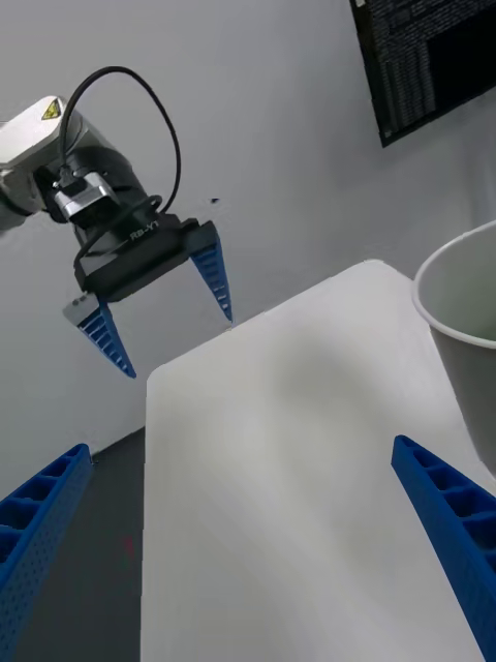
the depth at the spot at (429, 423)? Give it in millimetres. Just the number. 533
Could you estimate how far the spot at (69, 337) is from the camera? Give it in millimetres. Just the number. 1716
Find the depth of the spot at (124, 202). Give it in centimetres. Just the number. 39.7
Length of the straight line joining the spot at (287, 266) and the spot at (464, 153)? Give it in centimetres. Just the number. 91.1
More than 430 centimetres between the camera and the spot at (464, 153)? No.
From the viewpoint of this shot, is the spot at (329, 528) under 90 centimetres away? Yes.
